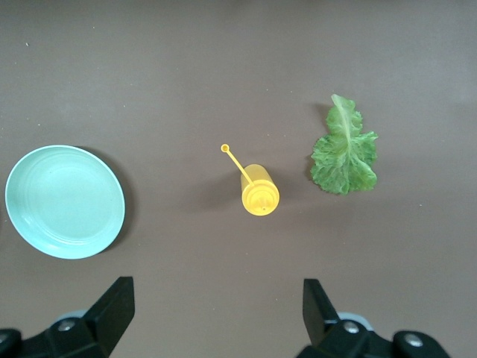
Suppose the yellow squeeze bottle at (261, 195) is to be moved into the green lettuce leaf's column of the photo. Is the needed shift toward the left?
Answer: no
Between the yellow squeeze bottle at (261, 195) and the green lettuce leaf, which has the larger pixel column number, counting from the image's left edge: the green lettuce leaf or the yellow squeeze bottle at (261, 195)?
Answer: the green lettuce leaf
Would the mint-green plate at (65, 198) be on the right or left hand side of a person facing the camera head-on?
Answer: right
